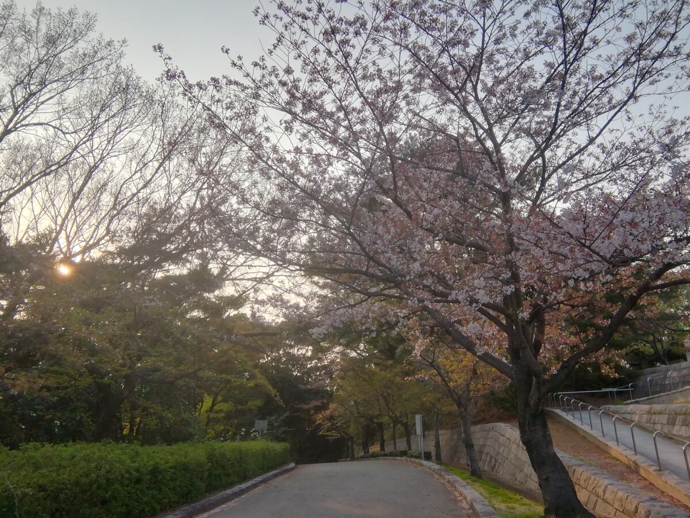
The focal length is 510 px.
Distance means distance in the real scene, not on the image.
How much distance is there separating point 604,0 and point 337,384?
20773mm

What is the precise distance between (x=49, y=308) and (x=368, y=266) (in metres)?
5.04

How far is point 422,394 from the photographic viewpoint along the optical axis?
67.9ft

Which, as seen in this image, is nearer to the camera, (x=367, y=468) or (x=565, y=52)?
(x=565, y=52)

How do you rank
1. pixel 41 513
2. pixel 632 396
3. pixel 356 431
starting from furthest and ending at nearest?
1. pixel 356 431
2. pixel 632 396
3. pixel 41 513

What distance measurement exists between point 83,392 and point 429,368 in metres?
11.0

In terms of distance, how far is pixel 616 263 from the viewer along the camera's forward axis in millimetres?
5375

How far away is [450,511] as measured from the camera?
8438mm

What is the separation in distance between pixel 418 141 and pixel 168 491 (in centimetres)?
680

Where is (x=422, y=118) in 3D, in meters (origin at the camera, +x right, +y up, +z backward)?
(1.20, 2.16, -7.85)

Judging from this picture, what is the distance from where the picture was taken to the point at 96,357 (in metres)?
9.64

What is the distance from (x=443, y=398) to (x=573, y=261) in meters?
15.2

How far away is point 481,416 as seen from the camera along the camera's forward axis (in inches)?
1001

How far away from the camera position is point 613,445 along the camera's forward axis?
11.1m

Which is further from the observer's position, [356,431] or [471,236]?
[356,431]

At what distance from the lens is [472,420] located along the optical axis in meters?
26.1

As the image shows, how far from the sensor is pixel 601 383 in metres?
23.7

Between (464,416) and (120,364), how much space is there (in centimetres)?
1034

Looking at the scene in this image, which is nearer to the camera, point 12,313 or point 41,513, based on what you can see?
point 41,513

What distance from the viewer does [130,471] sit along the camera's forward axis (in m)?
6.93

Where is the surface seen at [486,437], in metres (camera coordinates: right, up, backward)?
(5.35, -6.75, -19.28)

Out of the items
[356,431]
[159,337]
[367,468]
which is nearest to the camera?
[159,337]

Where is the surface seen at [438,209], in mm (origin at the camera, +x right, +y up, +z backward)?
(1358, 715, -7391)
